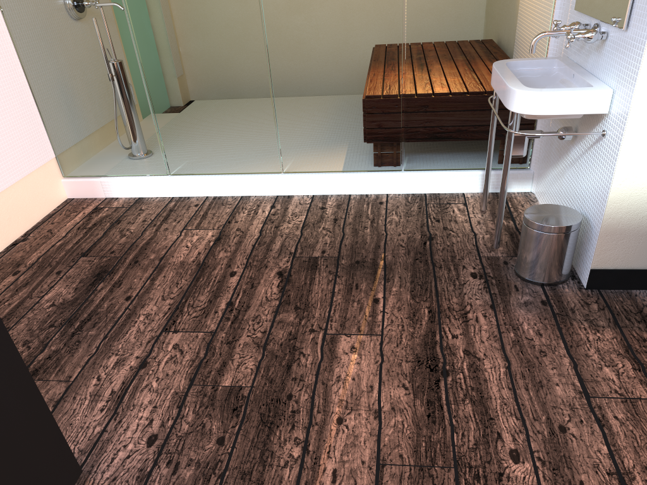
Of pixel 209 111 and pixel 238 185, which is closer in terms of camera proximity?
pixel 209 111

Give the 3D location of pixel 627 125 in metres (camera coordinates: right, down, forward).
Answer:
(1.01, -0.47, 1.87)

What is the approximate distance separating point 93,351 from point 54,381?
178 mm

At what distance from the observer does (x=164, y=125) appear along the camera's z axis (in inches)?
124

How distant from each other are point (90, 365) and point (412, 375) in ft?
3.79

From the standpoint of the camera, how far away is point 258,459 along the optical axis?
163cm

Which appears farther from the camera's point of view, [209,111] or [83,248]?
[209,111]

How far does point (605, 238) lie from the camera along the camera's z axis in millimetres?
2112

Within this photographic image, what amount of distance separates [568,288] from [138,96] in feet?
7.83

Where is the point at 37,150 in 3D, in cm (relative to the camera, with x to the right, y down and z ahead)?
(-161, -65, 316)

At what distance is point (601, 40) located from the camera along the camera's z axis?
210 cm

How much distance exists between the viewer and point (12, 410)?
1.32 metres

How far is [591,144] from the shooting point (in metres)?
2.19

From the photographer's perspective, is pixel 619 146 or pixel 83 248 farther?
pixel 83 248

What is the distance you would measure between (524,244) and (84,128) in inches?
97.4

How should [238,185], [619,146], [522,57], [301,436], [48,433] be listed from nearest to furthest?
1. [48,433]
2. [301,436]
3. [619,146]
4. [522,57]
5. [238,185]

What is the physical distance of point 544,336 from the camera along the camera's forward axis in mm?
2005

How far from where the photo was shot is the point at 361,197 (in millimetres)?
3188

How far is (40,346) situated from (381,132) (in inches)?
76.8

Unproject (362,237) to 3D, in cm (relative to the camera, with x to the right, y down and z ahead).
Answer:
(19, -14, 276)

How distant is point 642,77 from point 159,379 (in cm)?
188

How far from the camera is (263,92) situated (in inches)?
117

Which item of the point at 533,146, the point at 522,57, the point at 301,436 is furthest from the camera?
the point at 533,146
